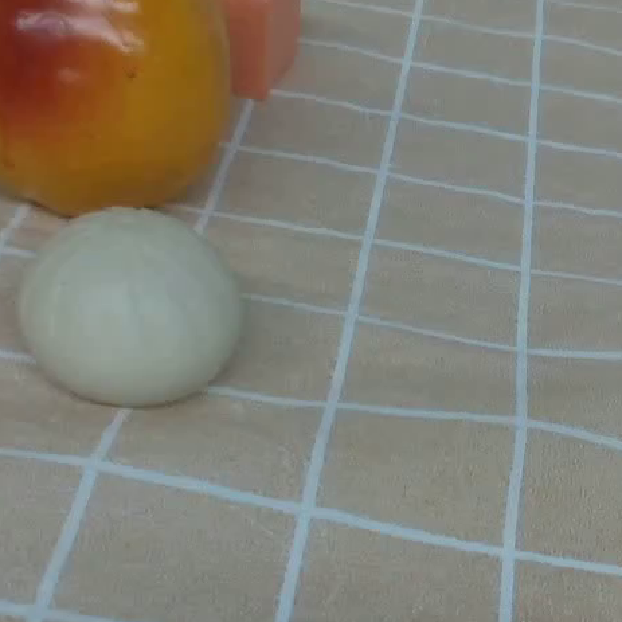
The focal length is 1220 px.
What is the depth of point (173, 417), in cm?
29.7
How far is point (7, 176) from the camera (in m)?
0.336
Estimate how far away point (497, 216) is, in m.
0.387
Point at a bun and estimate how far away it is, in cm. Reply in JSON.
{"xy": [128, 305], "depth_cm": 27.9}
